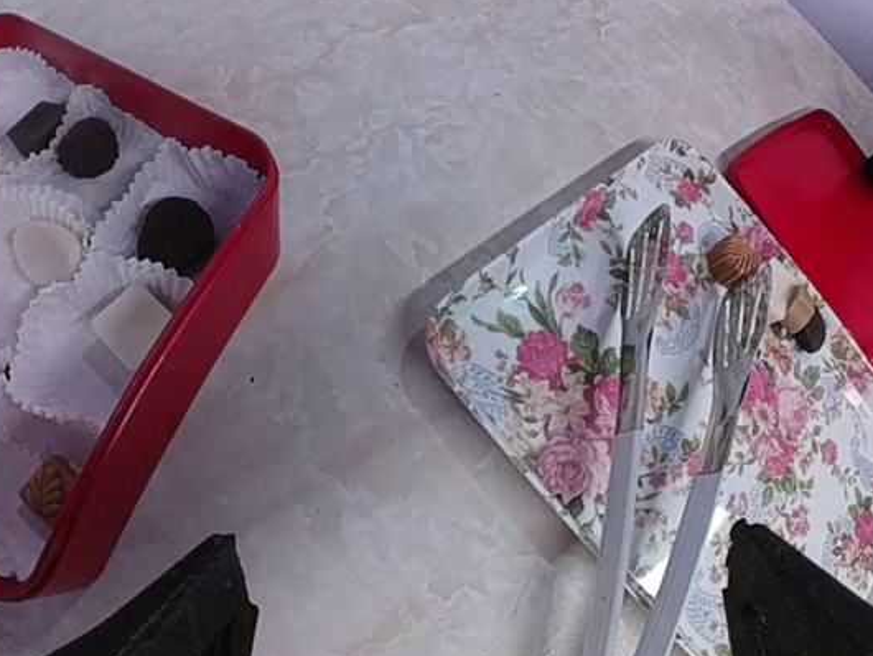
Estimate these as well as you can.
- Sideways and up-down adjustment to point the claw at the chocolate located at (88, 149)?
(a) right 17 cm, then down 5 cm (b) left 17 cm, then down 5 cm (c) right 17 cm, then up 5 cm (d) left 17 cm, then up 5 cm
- (d) left 17 cm, then up 5 cm
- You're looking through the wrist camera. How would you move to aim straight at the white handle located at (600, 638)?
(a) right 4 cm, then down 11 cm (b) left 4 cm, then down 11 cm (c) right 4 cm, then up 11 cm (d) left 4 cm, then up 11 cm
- (a) right 4 cm, then down 11 cm
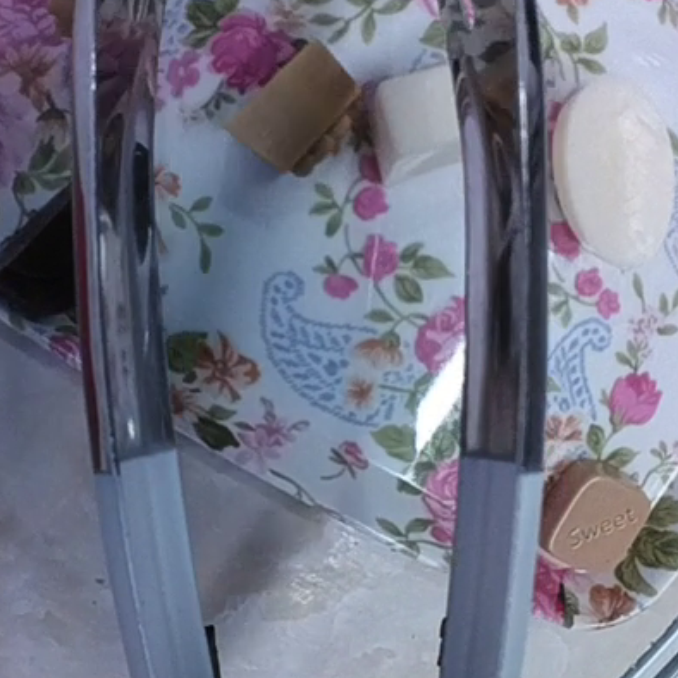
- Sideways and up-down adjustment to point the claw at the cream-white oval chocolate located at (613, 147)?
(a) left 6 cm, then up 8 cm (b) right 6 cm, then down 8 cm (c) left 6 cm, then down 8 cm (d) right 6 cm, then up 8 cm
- (d) right 6 cm, then up 8 cm
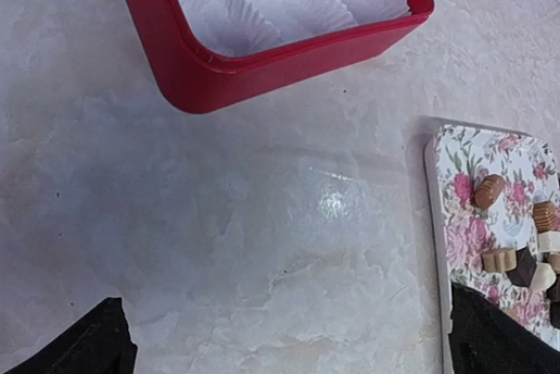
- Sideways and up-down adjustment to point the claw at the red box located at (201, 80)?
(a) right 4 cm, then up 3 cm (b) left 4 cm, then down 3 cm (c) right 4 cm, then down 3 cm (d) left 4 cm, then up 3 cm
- (d) left 4 cm, then up 3 cm
